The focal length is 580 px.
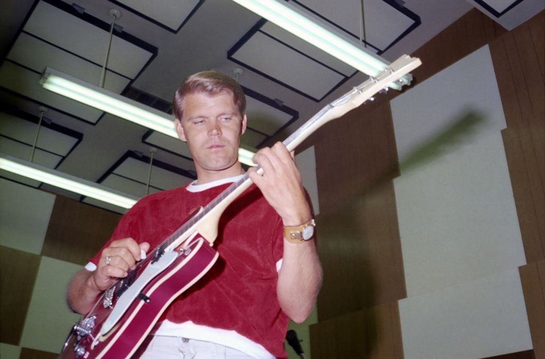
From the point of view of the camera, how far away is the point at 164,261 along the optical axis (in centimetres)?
137

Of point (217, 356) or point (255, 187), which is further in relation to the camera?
point (255, 187)

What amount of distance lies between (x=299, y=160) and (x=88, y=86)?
2.73 metres

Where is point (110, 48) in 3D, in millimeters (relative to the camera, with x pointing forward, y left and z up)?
(4805, 1352, 1097)

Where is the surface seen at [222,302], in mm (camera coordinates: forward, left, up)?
(1347, 118, -289)

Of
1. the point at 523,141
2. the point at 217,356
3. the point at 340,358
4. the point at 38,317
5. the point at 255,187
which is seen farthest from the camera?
the point at 38,317

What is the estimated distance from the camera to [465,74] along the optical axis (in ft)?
14.6

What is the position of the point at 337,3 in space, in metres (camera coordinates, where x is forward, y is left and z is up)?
(4.35, -0.49, 1.33)

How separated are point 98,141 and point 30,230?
131 centimetres

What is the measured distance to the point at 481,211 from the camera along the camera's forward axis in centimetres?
393

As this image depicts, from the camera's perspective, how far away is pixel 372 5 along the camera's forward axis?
4402 mm

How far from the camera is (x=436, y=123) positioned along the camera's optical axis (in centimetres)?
452

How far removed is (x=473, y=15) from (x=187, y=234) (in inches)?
156

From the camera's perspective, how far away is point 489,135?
13.4ft

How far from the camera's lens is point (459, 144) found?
13.9 feet

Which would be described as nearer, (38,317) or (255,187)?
(255,187)

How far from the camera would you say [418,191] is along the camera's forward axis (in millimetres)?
4430

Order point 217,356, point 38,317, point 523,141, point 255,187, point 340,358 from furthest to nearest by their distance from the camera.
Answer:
point 38,317, point 340,358, point 523,141, point 255,187, point 217,356

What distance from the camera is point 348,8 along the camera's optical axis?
4.39 m

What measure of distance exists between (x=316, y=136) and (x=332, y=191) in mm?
732

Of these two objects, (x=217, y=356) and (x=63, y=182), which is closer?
(x=217, y=356)

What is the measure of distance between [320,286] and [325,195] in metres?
4.11

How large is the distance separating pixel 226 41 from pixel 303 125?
11.9 ft
